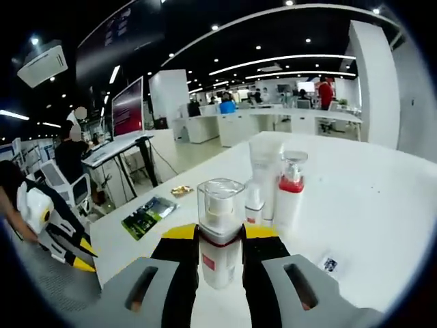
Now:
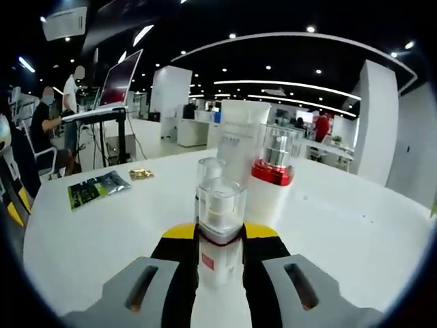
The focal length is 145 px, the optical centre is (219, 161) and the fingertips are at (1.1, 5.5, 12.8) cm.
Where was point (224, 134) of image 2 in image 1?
[255, 162]
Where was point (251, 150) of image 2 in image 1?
[276, 171]
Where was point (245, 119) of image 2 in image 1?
[269, 151]
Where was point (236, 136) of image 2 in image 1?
[264, 162]
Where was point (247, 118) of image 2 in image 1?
[270, 150]
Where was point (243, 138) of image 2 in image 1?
[269, 163]
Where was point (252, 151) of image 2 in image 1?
[276, 172]
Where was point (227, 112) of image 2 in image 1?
[255, 147]
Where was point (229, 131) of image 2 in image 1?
[258, 159]
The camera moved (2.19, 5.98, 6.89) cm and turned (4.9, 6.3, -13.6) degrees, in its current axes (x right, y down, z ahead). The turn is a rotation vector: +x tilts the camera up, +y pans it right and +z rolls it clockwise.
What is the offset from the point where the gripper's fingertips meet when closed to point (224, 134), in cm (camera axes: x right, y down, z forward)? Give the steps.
Same point in image 1: (255, 162)
Lens distortion: small
With the camera's turn undone = (255, 162) rotated by (-4.9, -6.3, 13.6) degrees = (236, 181)
Shift in y = 181 - 134 = 47 px
Pixels from centre = 181 - 161 = 20 px
Depth = (focal length * move down - pixels from centre * move ahead) / shift = (145 * 5.98 - 20 * 6.89) / 47 = (867.1 - 137.8) / 47 = 729.3 / 47 = 15.5 cm
Right of the camera = (x - centre x) * depth / focal length = (224 - 219) * 15.5 / 145 = 0.5 cm
Down from the camera = (y - centre y) * depth / focal length = (134 - 161) * 15.5 / 145 = -2.9 cm
Offset = (right, down, depth) - fingertips = (0.5, -2.9, 15.5) - (1.1, 5.5, 12.8) = (-0.6, -8.4, 2.7) cm
Would closing now pinch that exact spot? no
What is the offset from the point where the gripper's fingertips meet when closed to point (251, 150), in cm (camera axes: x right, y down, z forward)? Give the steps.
Same point in image 1: (276, 171)
Lens distortion: small
With the camera's turn undone = (276, 171) rotated by (-4.9, -6.3, 13.6) degrees = (254, 194)
Shift in y = 194 - 150 = 44 px
Pixels from centre = 194 - 161 = 33 px
Depth = (focal length * move down - pixels from centre * move ahead) / shift = (145 * 5.98 - 33 * 6.89) / 44 = (867.1 - 227.37) / 44 = 639.73 / 44 = 14.5 cm
Right of the camera = (x - centre x) * depth / focal length = (251 - 219) * 14.5 / 145 = 3.2 cm
Down from the camera = (y - centre y) * depth / focal length = (150 - 161) * 14.5 / 145 = -1.1 cm
Offset = (right, down, depth) - fingertips = (3.2, -1.1, 14.5) - (1.1, 5.5, 12.8) = (2.1, -6.6, 1.7) cm
Would closing now pinch that exact spot? no
